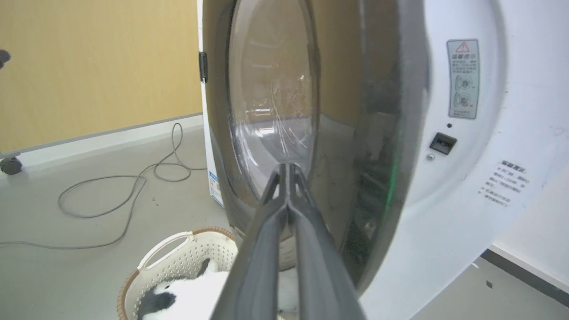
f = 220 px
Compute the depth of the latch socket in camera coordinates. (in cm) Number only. 25.2
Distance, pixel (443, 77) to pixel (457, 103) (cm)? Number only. 3.1
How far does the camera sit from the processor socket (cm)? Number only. No processor socket in view.
